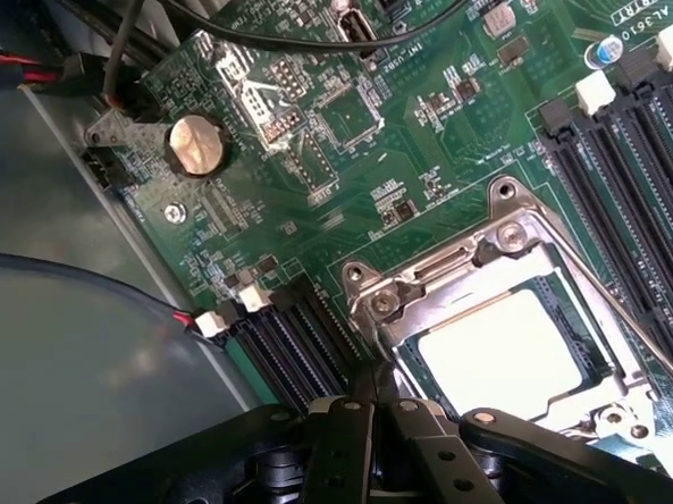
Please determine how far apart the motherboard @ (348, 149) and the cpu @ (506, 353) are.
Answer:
8.5 centimeters
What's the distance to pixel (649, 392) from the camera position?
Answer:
14.3 centimeters
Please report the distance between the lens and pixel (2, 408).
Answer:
10.3 centimeters
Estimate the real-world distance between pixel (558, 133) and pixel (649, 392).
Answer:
9.1 centimeters
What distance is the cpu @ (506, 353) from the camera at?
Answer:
14.6 centimeters
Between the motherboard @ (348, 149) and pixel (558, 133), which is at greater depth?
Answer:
the motherboard @ (348, 149)
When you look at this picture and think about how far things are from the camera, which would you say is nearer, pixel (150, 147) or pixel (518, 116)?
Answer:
pixel (518, 116)
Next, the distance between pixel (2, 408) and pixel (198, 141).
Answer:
9.5 centimeters
